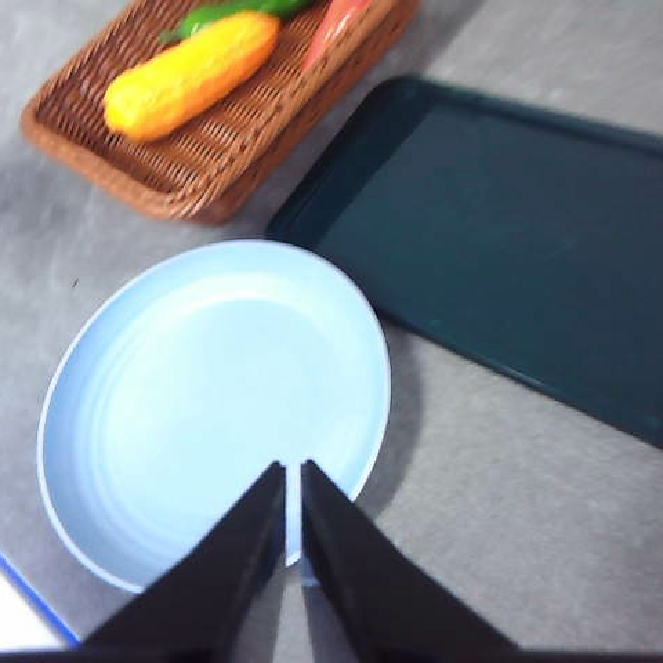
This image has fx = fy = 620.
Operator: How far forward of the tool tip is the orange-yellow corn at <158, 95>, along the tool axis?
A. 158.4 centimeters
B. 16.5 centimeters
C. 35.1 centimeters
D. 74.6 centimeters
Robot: C
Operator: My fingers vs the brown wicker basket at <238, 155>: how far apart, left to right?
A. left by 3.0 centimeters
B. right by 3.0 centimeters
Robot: A
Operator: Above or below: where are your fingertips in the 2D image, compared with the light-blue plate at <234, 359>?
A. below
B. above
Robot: A
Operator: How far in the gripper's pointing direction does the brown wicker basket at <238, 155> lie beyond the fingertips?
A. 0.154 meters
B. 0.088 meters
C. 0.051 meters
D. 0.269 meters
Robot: D
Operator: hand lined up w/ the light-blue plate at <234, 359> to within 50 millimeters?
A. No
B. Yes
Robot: A
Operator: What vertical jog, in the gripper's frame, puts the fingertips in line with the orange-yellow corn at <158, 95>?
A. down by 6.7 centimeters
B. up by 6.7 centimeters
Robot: B
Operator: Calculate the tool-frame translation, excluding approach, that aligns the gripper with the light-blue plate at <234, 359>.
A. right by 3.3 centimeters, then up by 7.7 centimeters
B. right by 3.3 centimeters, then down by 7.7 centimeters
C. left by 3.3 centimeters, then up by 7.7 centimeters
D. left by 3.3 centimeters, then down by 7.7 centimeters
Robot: D
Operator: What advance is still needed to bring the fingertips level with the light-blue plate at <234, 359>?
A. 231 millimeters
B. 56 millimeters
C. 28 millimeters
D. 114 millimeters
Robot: A
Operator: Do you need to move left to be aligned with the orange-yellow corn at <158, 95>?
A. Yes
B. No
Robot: A
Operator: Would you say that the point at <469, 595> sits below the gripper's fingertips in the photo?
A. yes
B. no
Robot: A
